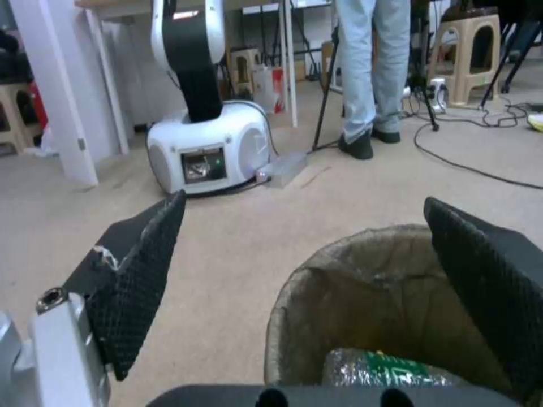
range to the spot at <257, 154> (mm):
1194
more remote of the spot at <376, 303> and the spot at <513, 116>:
spot at <513, 116>
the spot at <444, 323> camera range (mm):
271
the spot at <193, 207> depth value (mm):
1105
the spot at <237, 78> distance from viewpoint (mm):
3003
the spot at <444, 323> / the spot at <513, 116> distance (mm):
1798
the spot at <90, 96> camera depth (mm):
1750
